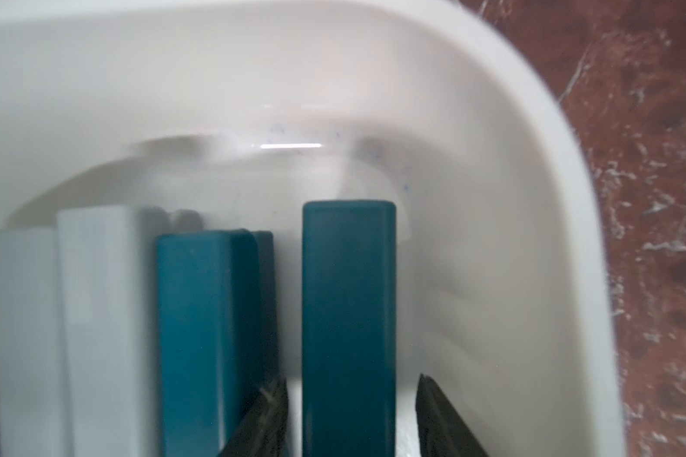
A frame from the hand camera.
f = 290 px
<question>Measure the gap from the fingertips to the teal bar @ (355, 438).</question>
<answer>14 mm</answer>
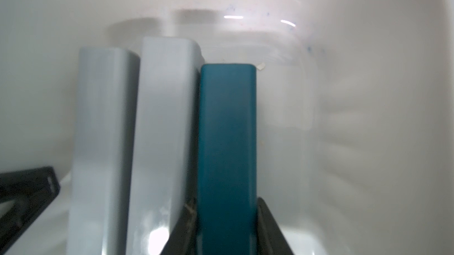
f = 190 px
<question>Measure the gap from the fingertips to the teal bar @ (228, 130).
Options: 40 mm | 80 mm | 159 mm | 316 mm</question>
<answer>40 mm</answer>
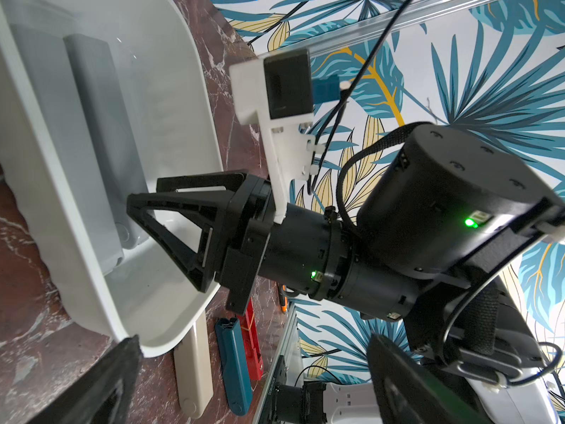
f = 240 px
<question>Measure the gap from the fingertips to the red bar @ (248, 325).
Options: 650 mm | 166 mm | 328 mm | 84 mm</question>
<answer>328 mm</answer>
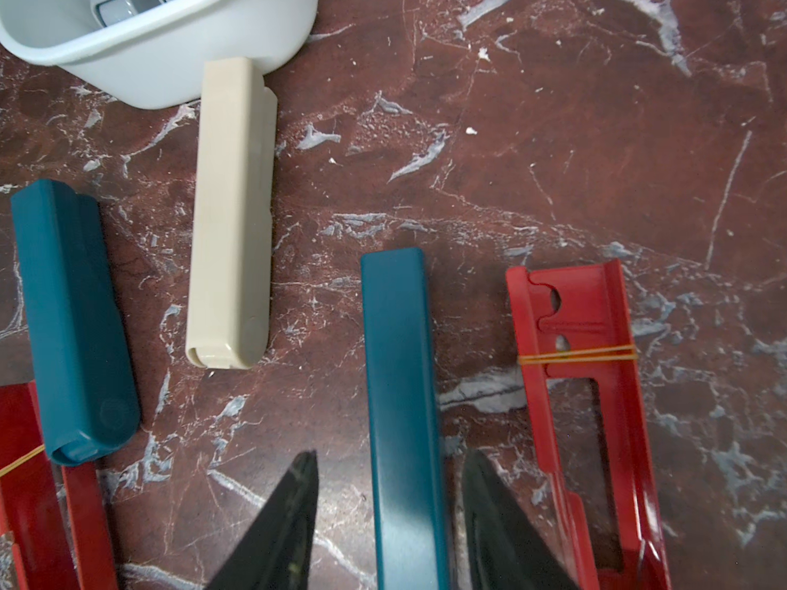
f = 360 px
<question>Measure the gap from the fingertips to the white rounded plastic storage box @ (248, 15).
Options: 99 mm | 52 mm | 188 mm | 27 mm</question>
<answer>188 mm</answer>
